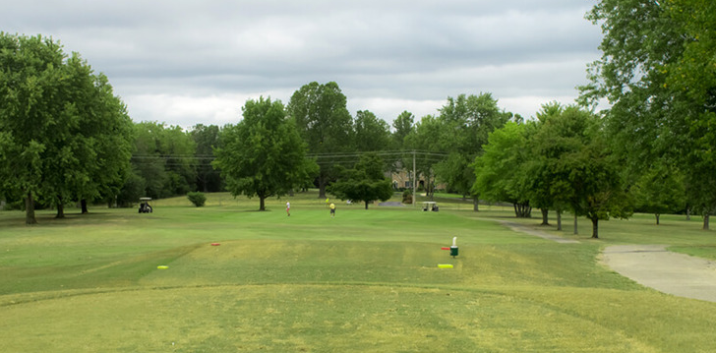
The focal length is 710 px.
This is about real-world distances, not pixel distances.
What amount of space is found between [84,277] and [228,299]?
7505 millimetres

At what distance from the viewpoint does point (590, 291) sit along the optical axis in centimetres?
1519

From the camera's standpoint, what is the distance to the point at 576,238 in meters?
41.7

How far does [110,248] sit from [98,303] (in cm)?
1675

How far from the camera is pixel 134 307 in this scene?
13176 mm

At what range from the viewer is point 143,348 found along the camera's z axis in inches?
369

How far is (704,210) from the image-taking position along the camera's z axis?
60.3 metres

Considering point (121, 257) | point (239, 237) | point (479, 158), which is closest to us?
point (121, 257)

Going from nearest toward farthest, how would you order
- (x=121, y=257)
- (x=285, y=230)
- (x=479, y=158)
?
(x=121, y=257) < (x=285, y=230) < (x=479, y=158)

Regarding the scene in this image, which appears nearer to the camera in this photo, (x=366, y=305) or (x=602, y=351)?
(x=602, y=351)

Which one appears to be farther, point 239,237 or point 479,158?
point 479,158

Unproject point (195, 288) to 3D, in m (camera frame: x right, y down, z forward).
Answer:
(-3.79, 2.61, 16.38)

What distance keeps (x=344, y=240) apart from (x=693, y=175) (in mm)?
18436

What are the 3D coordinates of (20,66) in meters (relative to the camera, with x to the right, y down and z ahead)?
(-24.06, -7.85, 49.95)

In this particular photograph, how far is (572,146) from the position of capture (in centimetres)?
4635

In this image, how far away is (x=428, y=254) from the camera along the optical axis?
25900 mm

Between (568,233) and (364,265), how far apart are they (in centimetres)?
2835

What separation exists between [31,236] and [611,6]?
33.4m

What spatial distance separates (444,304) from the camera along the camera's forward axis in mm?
13430

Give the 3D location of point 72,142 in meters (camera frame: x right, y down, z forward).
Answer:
(-20.27, -2.44, 49.78)

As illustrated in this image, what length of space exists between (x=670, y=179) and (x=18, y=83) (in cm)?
5046

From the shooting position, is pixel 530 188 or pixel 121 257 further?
pixel 530 188

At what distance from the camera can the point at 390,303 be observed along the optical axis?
13587mm
